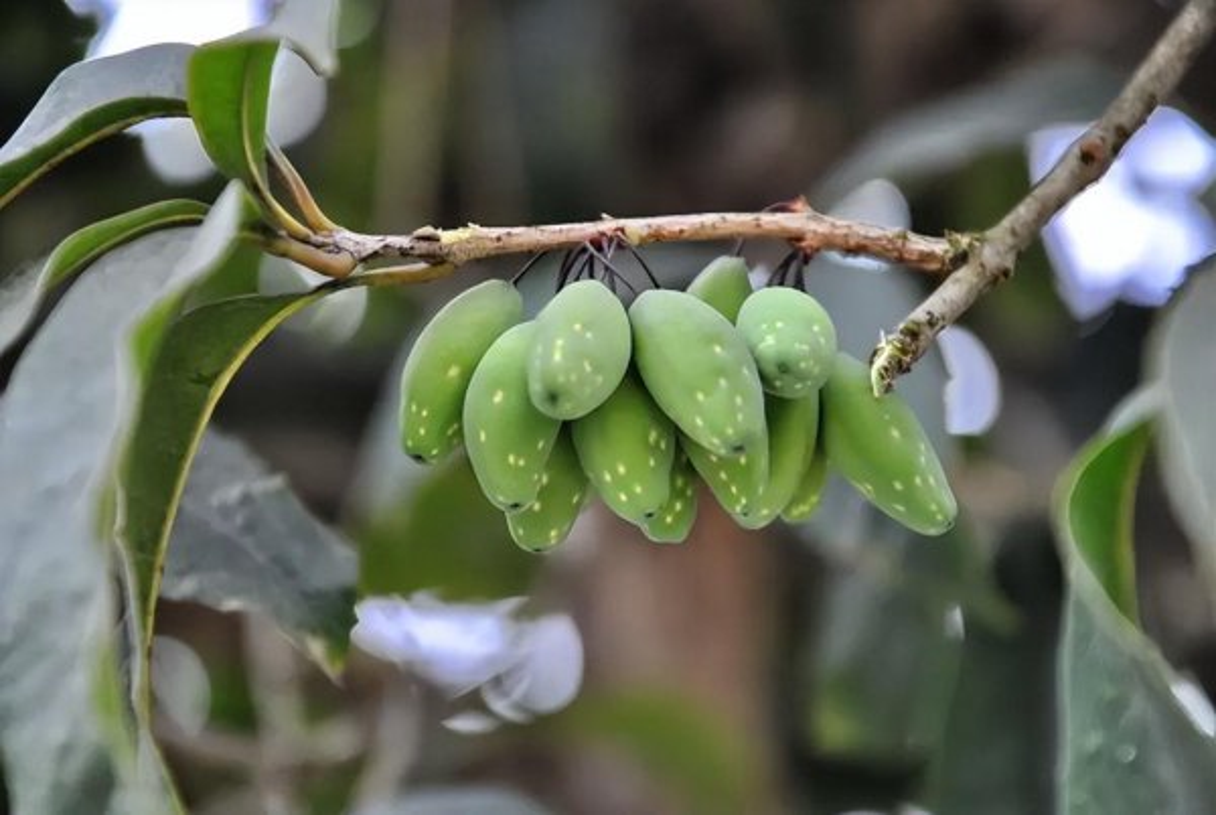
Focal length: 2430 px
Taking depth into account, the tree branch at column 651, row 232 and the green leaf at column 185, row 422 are 54 mm apart.
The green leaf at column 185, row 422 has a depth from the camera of 258 mm.
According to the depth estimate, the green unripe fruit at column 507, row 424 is 243 mm from the camera.
